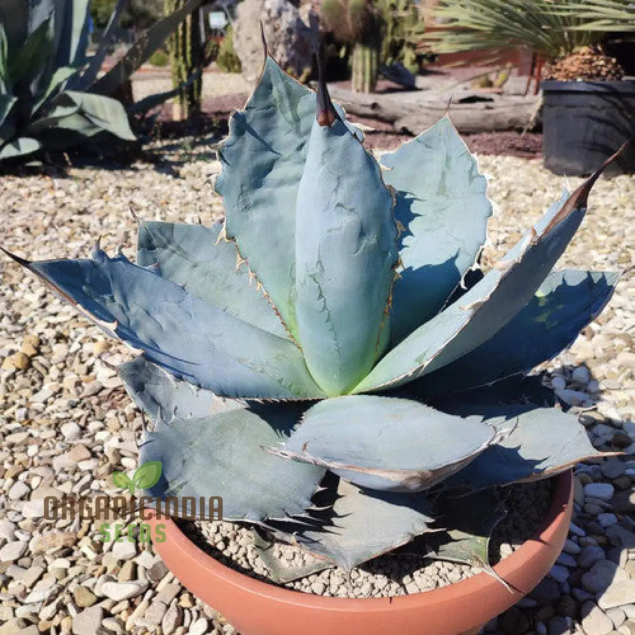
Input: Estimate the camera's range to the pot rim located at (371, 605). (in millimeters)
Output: 973
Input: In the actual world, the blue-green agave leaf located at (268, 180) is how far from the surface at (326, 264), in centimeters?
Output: 12.3
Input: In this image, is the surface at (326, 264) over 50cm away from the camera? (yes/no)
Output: Yes
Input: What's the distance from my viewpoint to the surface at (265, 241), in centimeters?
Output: 109.6
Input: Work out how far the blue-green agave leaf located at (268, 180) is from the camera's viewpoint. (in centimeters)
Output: 108.3
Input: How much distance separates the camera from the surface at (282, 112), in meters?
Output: 1.061
